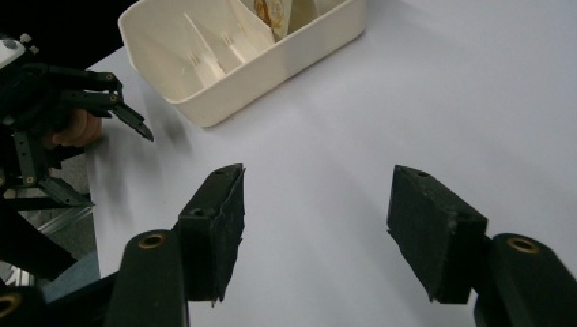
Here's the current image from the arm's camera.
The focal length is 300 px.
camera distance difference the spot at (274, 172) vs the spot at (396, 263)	7 cm.
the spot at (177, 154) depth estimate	31 cm.
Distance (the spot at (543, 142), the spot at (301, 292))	19 cm.
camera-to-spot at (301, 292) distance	20 cm.
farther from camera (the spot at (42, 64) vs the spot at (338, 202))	The spot at (42, 64).
